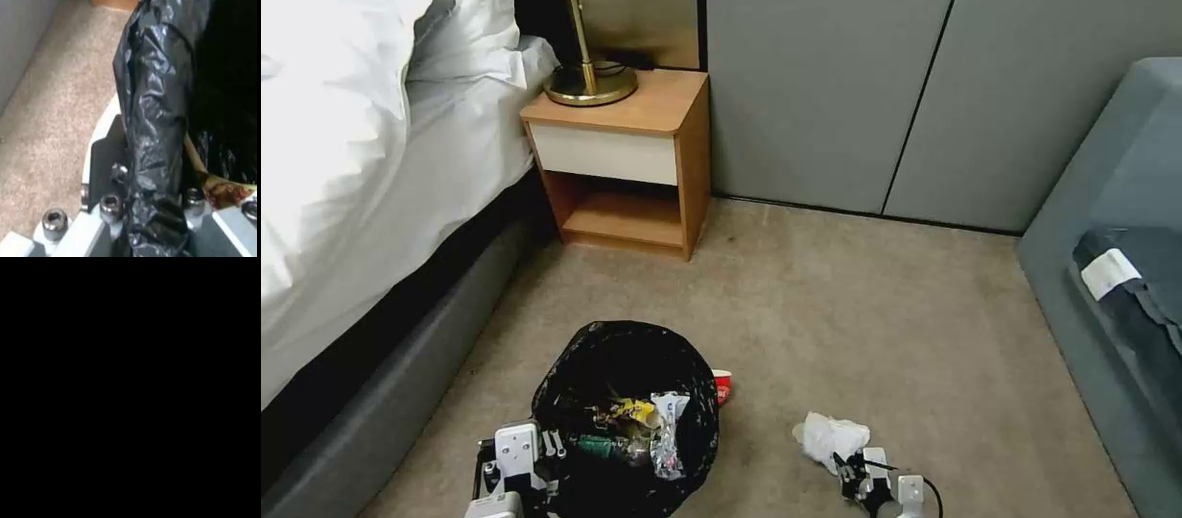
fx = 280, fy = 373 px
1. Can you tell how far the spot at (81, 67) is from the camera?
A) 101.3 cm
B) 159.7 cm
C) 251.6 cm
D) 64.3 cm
D) 64.3 cm
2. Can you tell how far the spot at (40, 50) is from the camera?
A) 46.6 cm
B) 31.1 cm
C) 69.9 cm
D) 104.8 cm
C) 69.9 cm
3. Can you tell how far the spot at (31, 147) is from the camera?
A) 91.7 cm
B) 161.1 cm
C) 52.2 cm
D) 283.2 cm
C) 52.2 cm
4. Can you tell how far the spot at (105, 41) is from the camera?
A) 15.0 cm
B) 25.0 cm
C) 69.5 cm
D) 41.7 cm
C) 69.5 cm
